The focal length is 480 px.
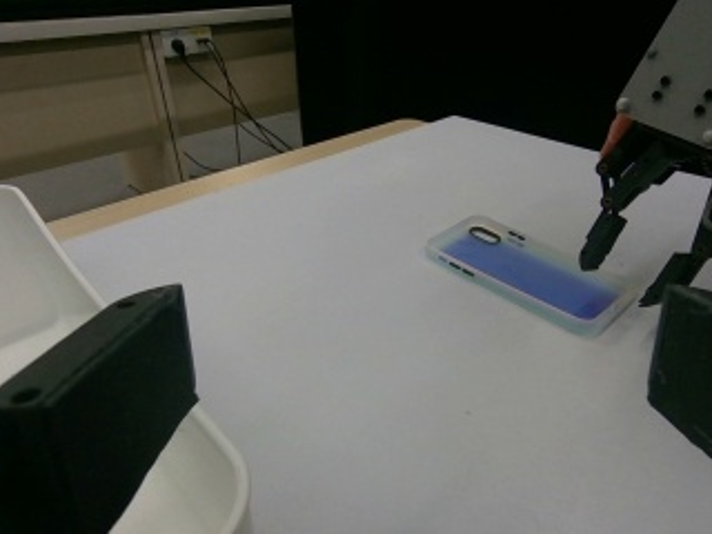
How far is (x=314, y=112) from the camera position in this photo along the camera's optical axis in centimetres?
156.3

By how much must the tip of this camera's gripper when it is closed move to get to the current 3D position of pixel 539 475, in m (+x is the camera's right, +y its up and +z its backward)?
(0.071, -0.091, -0.109)

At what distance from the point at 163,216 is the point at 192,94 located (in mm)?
1335

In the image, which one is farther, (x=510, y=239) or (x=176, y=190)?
(x=176, y=190)

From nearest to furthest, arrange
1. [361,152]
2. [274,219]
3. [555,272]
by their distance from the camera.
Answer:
[555,272]
[274,219]
[361,152]

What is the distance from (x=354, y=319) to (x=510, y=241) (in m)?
0.167

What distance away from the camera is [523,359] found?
0.288 meters

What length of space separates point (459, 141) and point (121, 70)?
124.4 centimetres

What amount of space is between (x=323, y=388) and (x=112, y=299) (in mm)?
174

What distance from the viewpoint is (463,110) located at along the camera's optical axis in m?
1.198

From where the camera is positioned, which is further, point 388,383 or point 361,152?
point 361,152

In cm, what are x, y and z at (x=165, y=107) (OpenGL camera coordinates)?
(-61.3, 51.5, -159.0)

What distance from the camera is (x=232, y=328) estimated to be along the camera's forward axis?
316mm

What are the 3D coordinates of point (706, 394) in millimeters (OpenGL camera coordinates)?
(56, -20, -74)

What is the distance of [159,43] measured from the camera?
1491 mm

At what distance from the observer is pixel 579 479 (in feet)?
0.720

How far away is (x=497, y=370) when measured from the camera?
0.919 feet

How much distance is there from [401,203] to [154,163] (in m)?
1.555

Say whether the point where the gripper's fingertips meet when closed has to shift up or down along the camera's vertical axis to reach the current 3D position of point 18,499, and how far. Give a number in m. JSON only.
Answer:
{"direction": "down", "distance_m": 0.021}

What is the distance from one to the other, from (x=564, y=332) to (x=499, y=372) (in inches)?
2.41

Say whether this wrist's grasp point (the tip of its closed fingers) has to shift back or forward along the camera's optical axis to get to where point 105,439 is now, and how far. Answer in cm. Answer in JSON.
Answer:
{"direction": "back", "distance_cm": 4.4}

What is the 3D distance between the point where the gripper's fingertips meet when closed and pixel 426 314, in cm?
21.6

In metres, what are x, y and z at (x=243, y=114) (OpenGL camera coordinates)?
(-0.399, 0.546, -1.748)

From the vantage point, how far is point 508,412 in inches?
9.99

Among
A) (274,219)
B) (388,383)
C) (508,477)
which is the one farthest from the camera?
(274,219)

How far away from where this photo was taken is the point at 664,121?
8.65 inches
